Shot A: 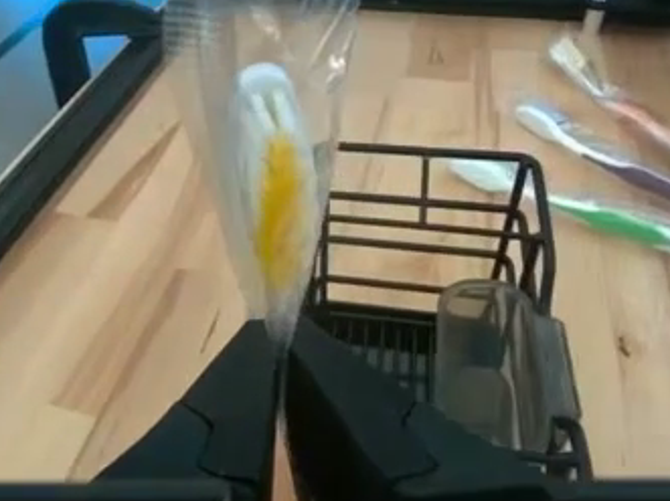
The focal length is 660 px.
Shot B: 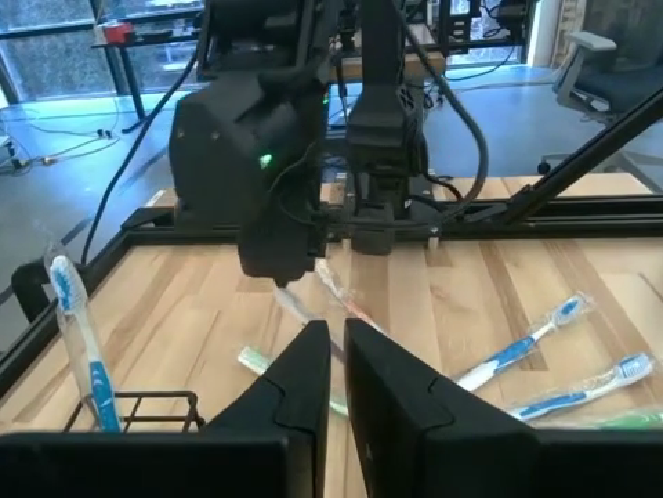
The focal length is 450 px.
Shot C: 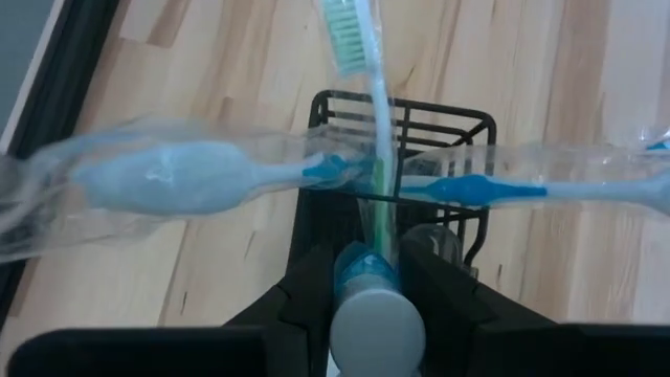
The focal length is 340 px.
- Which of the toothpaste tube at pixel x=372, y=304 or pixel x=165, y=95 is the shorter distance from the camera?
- The nearer to the camera, of the toothpaste tube at pixel x=372, y=304 and pixel x=165, y=95, is the toothpaste tube at pixel x=372, y=304.
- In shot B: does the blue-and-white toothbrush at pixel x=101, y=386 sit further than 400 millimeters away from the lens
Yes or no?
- no
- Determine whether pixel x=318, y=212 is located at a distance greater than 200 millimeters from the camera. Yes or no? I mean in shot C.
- no
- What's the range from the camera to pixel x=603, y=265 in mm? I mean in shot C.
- The distance from the camera to pixel x=603, y=265 is 228 millimeters.
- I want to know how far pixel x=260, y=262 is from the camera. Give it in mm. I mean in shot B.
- The distance between the lens and pixel x=260, y=262 is 304 millimeters.
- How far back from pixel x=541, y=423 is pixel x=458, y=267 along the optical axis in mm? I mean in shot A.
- Pixel x=458, y=267 sits deeper in the scene than pixel x=541, y=423, by 162 millimeters.
